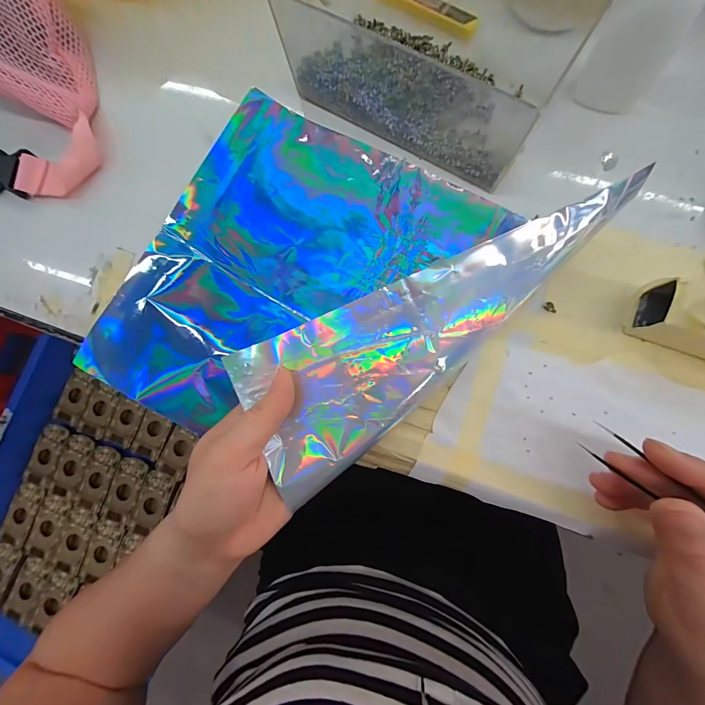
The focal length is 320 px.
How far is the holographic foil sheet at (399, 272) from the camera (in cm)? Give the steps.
Opposite edges: (77, 363), (650, 166)
True span ≈ 40.1 cm
Apparent span = √((650 - 77)² + (363 - 166)²) = 606 px
Distance = focal length × true span / apparent span = 320 × 40.1 / 606 = 21.2 cm
